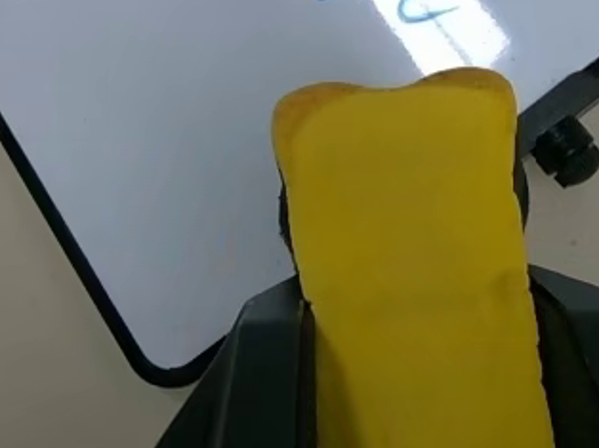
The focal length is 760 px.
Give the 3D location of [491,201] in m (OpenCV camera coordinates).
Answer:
(0.022, -0.003, 0.086)

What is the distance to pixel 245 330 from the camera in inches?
3.15

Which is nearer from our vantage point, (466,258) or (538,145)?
(466,258)

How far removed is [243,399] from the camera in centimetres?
7.0

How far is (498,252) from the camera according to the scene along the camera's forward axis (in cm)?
8.3

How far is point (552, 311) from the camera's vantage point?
8.1 centimetres

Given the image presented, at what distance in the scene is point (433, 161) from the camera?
89 mm

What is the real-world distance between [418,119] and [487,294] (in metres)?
0.024

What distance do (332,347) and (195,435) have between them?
1.9cm

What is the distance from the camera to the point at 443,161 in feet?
0.292

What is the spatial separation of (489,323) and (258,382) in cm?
2.6

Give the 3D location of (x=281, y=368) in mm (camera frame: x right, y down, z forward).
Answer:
(-2, 14, 74)

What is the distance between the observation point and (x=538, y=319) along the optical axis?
8.4 cm

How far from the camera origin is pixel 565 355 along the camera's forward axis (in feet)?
0.250

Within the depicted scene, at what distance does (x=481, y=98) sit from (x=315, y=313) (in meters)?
0.034

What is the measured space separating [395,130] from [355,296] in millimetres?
22

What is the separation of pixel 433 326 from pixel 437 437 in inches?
0.46

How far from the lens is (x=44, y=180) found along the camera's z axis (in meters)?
0.223

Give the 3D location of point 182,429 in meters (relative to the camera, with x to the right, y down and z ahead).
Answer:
(-0.011, 0.019, 0.069)
